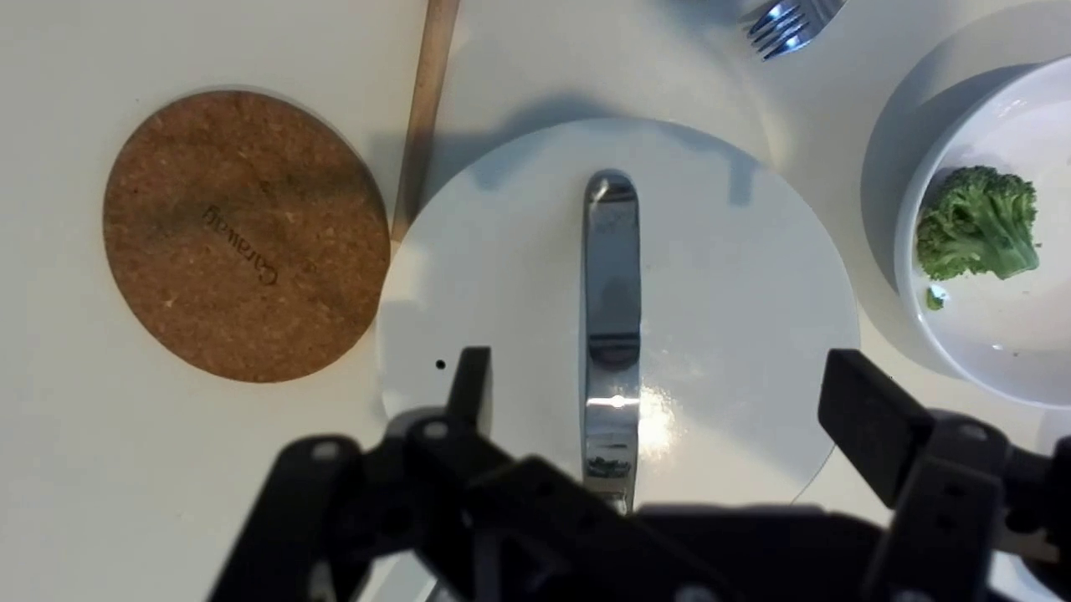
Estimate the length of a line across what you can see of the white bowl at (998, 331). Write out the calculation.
Real size ~ 14.6 cm
Opposite edges: (983, 100), (983, 386)
Size in the image = 386 - 100 = 286 px
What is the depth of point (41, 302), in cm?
40.6
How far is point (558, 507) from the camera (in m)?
0.09
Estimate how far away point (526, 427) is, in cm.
27.2
